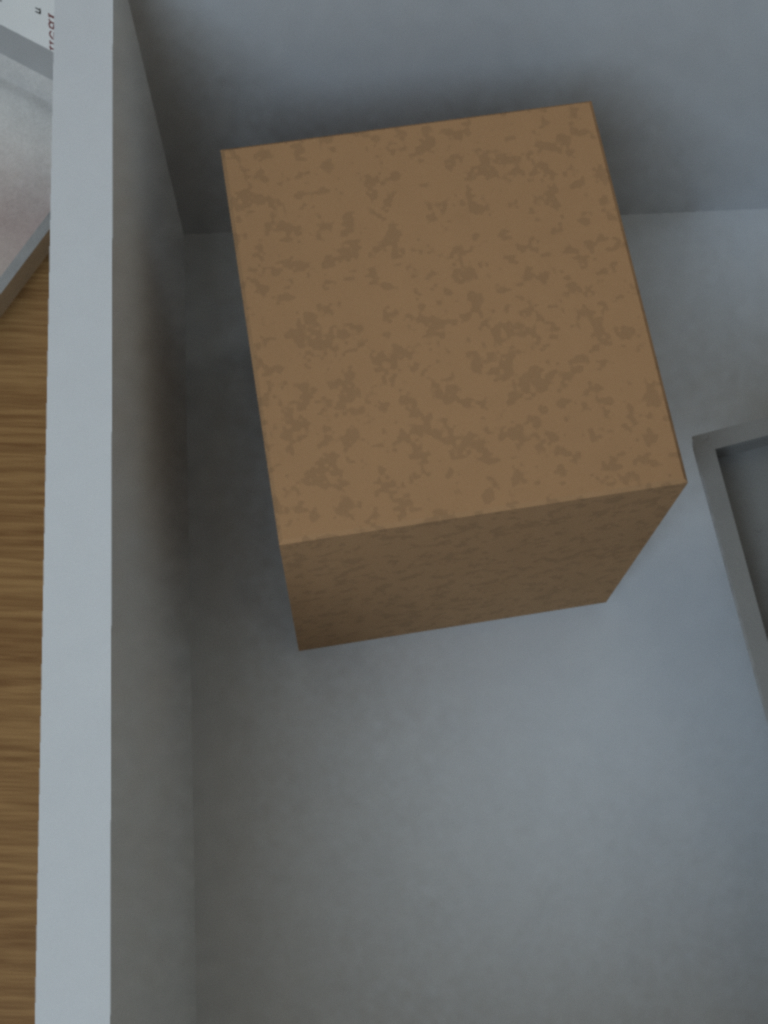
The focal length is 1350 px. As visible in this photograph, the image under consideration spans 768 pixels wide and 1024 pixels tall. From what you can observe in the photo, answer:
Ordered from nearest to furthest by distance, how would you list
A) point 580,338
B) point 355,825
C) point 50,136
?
1. point 580,338
2. point 355,825
3. point 50,136

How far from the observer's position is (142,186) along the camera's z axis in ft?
0.976

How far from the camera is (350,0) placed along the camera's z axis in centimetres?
29.4

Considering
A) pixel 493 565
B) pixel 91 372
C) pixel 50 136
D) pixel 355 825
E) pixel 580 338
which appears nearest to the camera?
pixel 91 372

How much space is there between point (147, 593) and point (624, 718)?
13.3cm

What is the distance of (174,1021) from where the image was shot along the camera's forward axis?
279mm

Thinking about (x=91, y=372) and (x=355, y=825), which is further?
(x=355, y=825)

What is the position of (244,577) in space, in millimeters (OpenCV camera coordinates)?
(-36, 17, 351)

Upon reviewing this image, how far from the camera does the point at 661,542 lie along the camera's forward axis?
1.169 ft

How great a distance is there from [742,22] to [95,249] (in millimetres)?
161

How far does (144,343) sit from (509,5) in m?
0.110

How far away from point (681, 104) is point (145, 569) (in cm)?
18.0

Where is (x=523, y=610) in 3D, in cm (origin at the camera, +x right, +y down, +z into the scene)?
(3.5, 2.5, 34.3)

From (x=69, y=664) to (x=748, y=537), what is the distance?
16.0 cm

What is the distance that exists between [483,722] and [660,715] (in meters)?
0.045

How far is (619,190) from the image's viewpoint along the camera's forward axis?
375 mm

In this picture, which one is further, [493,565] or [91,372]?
[493,565]

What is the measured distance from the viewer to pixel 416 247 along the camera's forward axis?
10.93 inches

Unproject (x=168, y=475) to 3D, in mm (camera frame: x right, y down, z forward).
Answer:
(-51, -9, 317)

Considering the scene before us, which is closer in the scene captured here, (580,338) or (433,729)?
(580,338)

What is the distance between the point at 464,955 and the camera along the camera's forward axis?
322 mm

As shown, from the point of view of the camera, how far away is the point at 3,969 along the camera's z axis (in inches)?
12.68

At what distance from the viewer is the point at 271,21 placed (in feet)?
0.982
